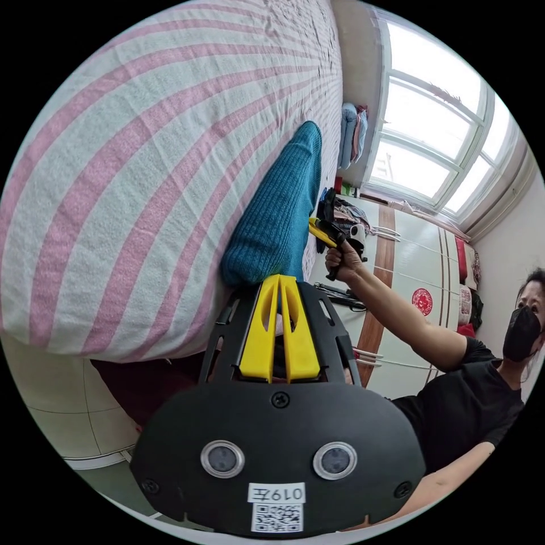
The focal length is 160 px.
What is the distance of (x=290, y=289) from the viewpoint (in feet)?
0.356

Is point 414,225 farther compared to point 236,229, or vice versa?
point 414,225

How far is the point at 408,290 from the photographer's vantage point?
119.5cm

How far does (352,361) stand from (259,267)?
0.084 m

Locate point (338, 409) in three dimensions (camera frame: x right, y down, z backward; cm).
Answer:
(2.2, 4.6, -4.1)

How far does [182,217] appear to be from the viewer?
0.231ft

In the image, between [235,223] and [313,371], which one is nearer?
[313,371]

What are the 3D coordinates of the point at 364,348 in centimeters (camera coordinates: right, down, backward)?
(75.2, 61.3, -115.3)

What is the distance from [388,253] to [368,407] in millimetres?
1711

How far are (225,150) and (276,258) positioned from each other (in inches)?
3.44

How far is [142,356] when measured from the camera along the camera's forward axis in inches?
2.77

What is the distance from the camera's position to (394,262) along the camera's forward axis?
130.4 cm

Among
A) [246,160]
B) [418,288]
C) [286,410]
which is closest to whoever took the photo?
[286,410]

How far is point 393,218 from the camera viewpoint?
144.3 cm

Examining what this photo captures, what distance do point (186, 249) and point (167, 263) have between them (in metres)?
0.014

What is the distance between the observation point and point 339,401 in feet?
0.142

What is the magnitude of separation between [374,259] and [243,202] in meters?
1.572

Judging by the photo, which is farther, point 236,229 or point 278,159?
point 278,159

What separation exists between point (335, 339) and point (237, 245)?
9.3cm

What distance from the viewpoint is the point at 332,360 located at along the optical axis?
63mm

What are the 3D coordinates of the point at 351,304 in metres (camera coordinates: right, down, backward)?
(0.649, 0.239, -1.260)

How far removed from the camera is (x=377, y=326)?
119.0 centimetres

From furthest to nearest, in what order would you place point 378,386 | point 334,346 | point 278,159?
point 378,386 → point 278,159 → point 334,346
